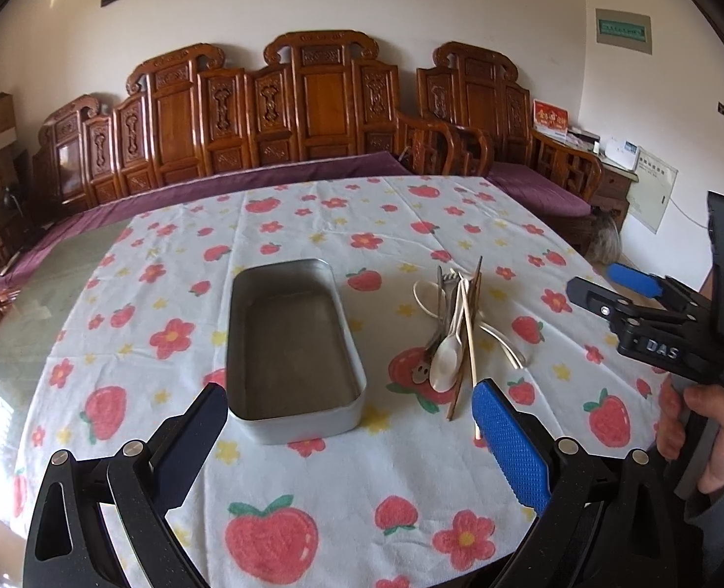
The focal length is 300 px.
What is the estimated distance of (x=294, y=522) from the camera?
192 millimetres

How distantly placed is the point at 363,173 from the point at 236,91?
0.717 m

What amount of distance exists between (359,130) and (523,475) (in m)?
1.421

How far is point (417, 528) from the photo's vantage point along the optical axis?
0.191 meters

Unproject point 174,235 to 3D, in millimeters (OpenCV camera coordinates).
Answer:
(-392, -126, 540)

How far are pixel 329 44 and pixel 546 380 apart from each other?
4.799ft

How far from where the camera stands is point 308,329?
35.8 cm

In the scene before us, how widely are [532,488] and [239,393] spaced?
0.874 ft

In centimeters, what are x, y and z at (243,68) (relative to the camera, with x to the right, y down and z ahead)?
(-51.9, -101.9, 100.1)

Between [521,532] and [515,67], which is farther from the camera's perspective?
[515,67]

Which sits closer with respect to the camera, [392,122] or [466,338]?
[466,338]

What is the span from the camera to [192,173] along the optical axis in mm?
1167

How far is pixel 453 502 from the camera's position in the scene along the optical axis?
20.7 centimetres

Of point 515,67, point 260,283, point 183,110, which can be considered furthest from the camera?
point 515,67

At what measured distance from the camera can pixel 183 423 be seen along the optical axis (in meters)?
0.077

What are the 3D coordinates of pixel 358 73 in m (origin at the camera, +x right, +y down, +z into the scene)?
(-0.004, -1.007, 1.110)

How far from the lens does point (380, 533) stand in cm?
18.9

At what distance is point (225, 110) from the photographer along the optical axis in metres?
1.073

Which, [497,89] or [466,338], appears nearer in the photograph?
[466,338]

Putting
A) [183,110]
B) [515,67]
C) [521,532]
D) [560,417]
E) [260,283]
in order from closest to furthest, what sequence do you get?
[521,532] → [560,417] → [260,283] → [183,110] → [515,67]

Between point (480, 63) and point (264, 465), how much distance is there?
179.0cm

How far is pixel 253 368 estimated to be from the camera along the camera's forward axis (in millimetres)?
311

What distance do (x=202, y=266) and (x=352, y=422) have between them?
0.366 meters
